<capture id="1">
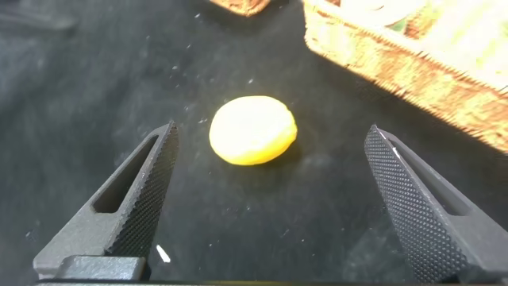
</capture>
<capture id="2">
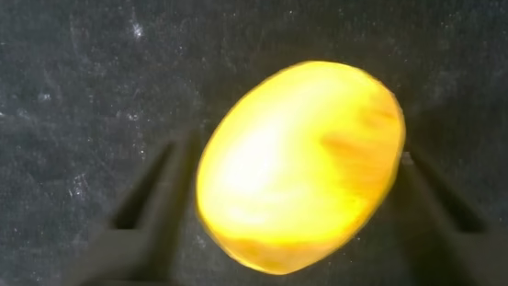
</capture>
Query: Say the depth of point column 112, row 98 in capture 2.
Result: 13.1 centimetres
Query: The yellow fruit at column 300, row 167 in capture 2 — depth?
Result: 8.4 centimetres
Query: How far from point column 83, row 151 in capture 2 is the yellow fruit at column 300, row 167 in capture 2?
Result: 10.9 centimetres
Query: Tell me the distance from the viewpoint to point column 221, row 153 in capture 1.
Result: 24.1 centimetres
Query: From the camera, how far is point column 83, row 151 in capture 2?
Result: 14.1 centimetres
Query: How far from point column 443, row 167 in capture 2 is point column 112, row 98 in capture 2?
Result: 15.4 centimetres
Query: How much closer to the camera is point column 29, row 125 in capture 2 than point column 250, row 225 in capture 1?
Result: 11.1 centimetres
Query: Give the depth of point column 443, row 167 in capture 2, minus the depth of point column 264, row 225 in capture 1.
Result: -10.6 centimetres
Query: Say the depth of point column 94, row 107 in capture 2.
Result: 13.3 centimetres
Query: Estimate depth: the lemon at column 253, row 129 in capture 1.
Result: 23.0 centimetres
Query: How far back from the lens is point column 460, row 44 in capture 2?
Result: 11.9 centimetres
